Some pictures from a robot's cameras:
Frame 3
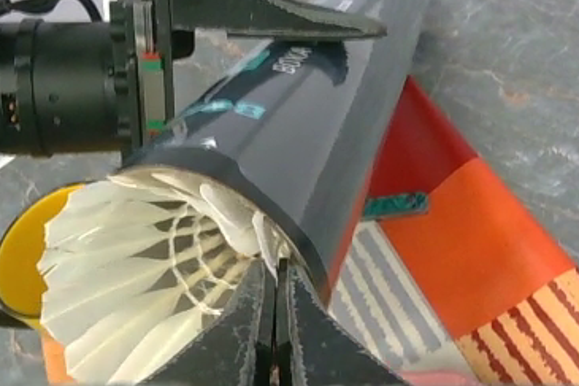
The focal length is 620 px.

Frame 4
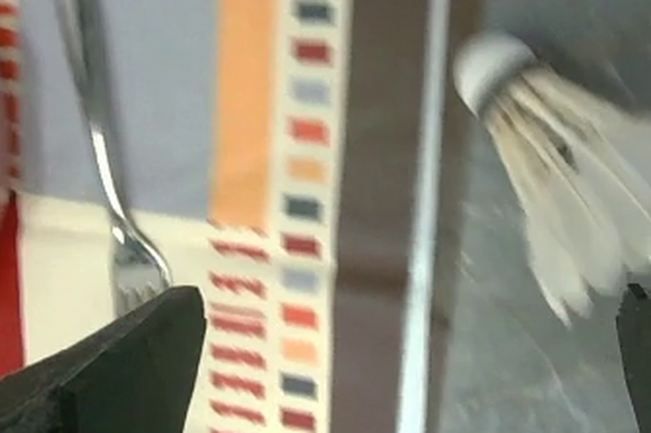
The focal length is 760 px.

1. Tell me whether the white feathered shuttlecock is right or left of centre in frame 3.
Left.
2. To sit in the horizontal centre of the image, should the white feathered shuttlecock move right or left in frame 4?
Left.
